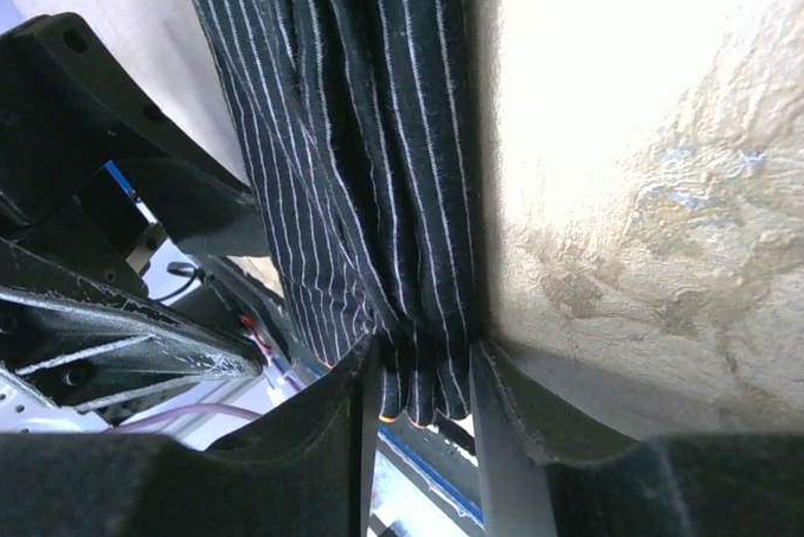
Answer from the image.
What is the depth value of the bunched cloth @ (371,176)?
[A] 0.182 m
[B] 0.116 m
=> B
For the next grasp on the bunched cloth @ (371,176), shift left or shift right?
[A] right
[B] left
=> B
